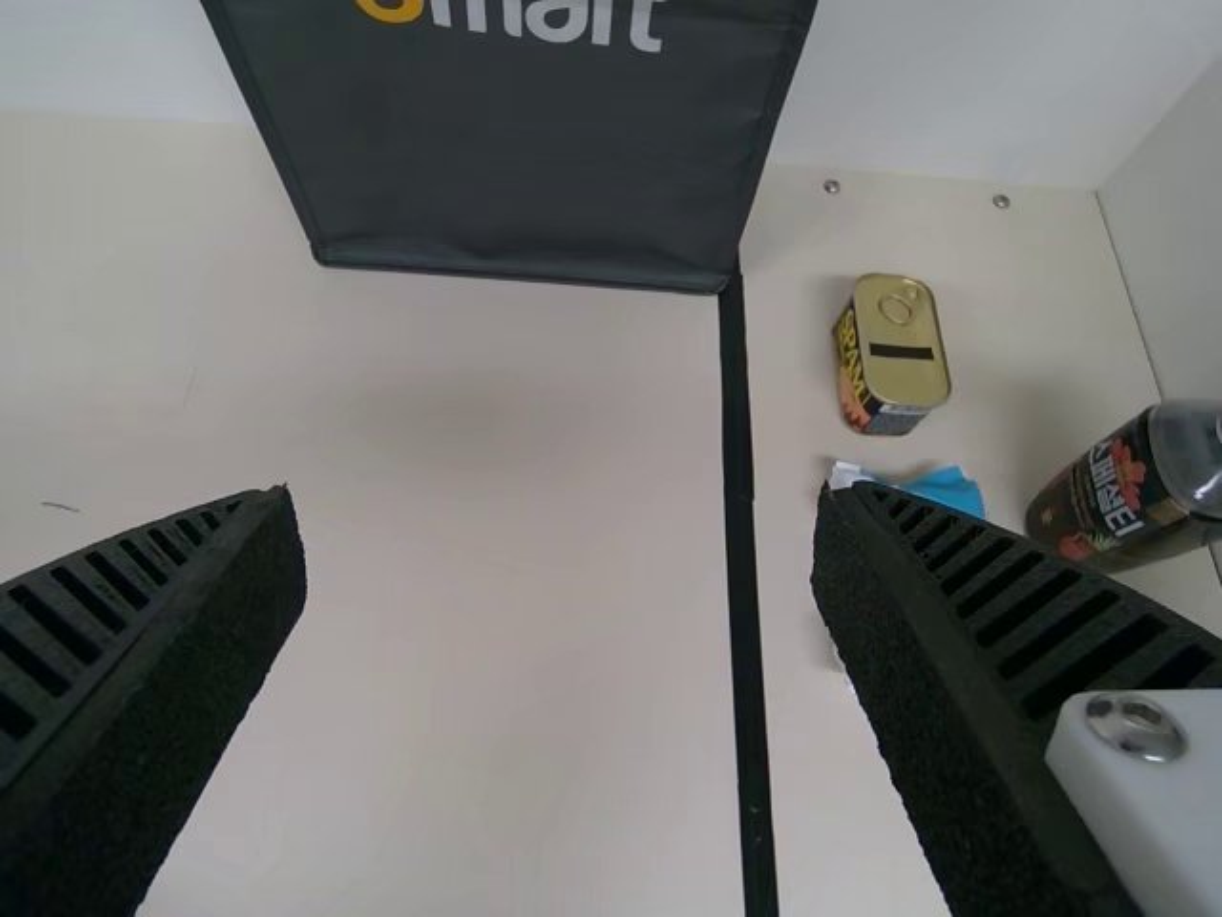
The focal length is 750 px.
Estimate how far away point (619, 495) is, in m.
0.469
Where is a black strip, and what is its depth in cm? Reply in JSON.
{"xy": [736, 396], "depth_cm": 50.4}
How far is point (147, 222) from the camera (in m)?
0.532
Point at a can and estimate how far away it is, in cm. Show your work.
Pixel: (888, 335)
Endpoints: (883, 274), (899, 434)
Span in the image = √((899 − 883)² + (434 − 274)²) = 161 px
Physical span ≈ 10.9 cm
Depth = focal length × physical span ÷ span in the image = 750 × 10.9 ÷ 161 = 50.8 cm
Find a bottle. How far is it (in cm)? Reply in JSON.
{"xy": [1138, 501], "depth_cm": 38.7}
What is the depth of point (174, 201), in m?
0.541
